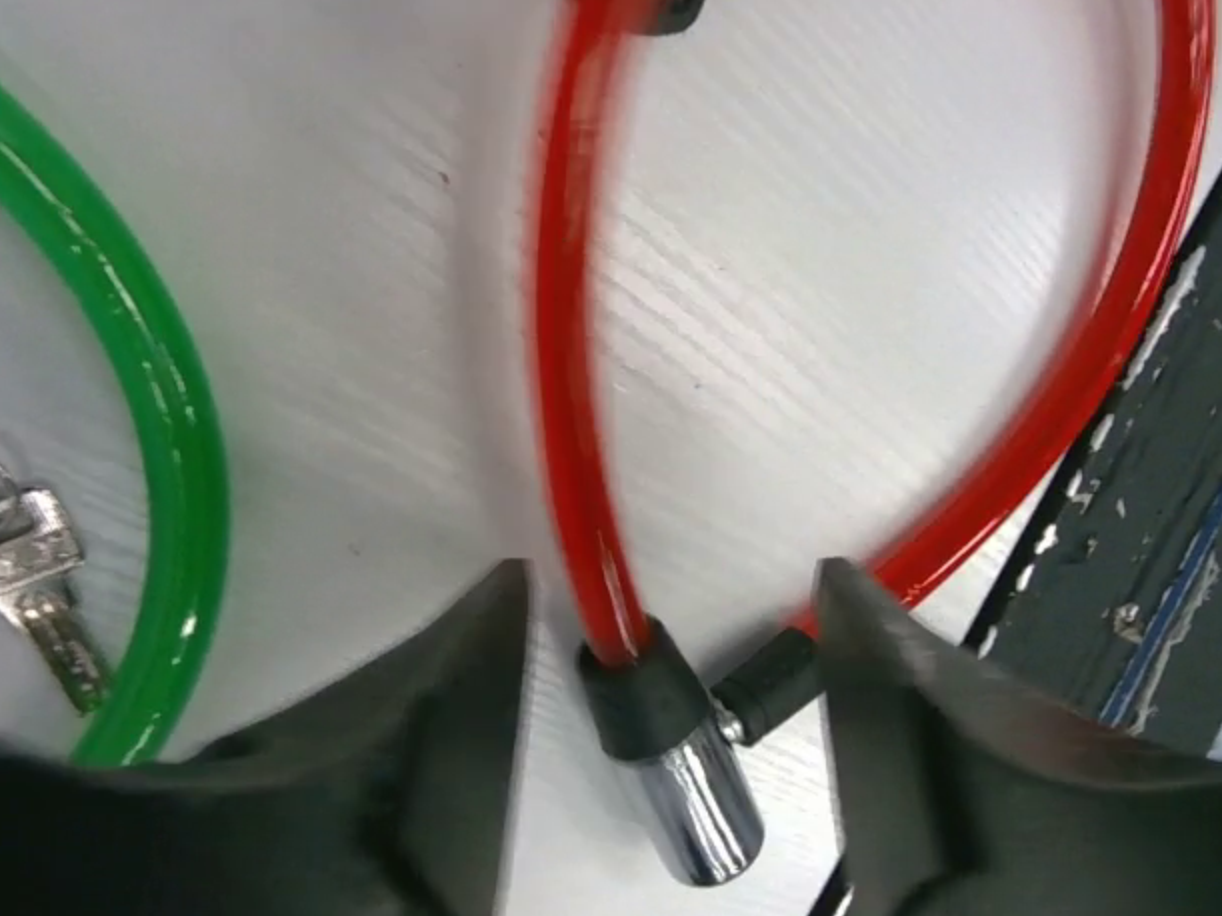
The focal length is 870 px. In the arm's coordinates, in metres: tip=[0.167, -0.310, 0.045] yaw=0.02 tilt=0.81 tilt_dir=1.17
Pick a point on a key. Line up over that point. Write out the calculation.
Key: pixel (5, 577)
Where the gripper would land: (635, 545)
Error right in the image ≈ -0.104 m
Error up in the image ≈ 0.003 m
Image right, in the arm's axes = (cos(yaw), sin(yaw)) = (cos(0.02), sin(0.02)) = (1.000, 0.020)
Image up, in the arm's axes = (-sin(yaw), cos(yaw)) = (-0.020, 1.000)
Move = error right * image right + error up * image up = -0.104 * (1.000, 0.020) + 0.003 * (-0.020, 1.000) = (-0.104, 0.001) m
Goal = tip + move = (0.167, -0.310) + (-0.104, 0.001) = (0.063, -0.309) m
Distance to move = sqrt((-0.104)^2 + 0.001^2) = 0.104 m
Lined up already (within 0.02 m)? 0.104 >= 0.02, so no
